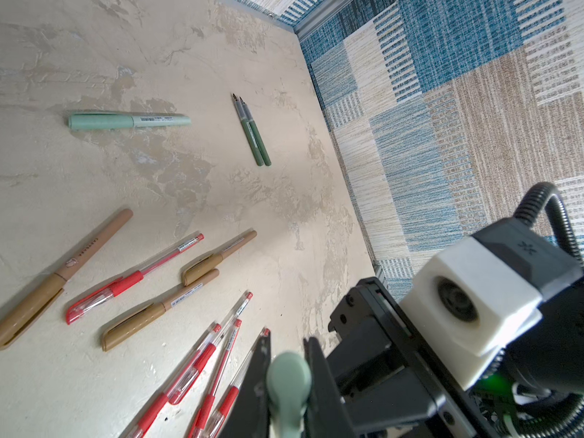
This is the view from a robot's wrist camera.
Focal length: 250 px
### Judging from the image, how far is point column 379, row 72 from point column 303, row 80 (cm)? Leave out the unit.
20.5

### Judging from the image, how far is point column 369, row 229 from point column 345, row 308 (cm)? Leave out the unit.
67.5

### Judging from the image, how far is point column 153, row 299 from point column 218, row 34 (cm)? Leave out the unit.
42.1

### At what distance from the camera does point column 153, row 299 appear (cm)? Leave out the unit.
27.1

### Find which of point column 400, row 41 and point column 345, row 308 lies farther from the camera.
point column 400, row 41

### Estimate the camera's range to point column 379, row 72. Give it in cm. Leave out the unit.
65.2

